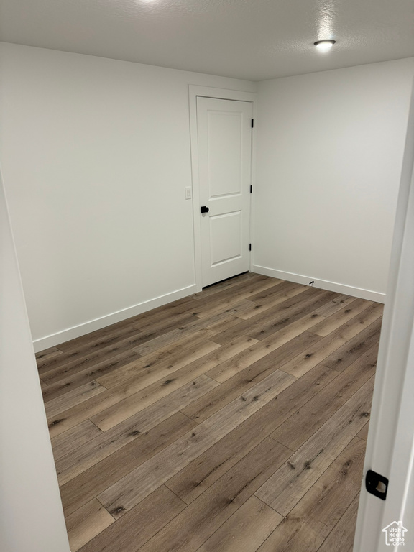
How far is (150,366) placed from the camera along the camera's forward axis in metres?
3.07

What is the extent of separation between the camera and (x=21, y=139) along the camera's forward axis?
288 centimetres

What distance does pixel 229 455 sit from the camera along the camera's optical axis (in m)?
2.15

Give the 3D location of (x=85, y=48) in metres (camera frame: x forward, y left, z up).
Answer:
(2.90, 0.92, 1.73)

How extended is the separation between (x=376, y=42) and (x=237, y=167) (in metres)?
2.11

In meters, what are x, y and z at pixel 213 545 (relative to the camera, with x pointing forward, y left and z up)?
(1.67, -0.03, -1.18)

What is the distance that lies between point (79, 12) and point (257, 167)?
3.13 metres

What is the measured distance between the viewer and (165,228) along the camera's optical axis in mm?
4062

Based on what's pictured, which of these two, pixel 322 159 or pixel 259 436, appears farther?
pixel 322 159

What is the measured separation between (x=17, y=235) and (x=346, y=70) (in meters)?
3.50

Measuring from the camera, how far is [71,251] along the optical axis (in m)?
3.34

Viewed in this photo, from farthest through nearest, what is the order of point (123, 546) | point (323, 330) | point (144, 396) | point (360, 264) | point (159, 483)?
1. point (360, 264)
2. point (323, 330)
3. point (144, 396)
4. point (159, 483)
5. point (123, 546)

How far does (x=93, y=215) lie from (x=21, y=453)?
2.51 m

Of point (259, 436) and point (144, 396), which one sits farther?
point (144, 396)

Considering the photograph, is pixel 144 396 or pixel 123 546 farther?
pixel 144 396

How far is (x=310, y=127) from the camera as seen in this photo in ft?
14.0

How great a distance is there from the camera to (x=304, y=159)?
4.42 m

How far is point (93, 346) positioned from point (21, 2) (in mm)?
2501

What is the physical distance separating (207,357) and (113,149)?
2.04 m

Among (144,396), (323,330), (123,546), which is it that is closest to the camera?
(123,546)

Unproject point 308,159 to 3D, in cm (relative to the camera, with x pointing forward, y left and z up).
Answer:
(438, -117, 134)

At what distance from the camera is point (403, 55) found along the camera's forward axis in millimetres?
3359

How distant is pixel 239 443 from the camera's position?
224 centimetres
